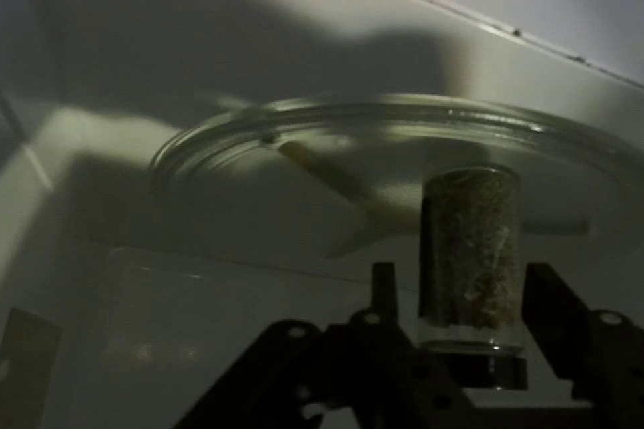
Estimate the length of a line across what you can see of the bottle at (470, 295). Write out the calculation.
Real size: about 9.4 cm
Edge pixels: (466, 169), (473, 388)
Size in the image = sqrt((473 - 466)^2 + (388 - 169)^2) = 219 px
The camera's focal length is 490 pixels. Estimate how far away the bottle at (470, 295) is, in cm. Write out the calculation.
Depth = focal length * real size / size in the image = 490 * 9.4 / 219 = 21.0 cm
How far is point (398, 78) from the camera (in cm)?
15.6
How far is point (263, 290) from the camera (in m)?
0.431
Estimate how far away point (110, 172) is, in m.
0.240
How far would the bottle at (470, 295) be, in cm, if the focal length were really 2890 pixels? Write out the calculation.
Depth = focal length * real size / size in the image = 2890 * 9.4 / 219 = 124.0 cm
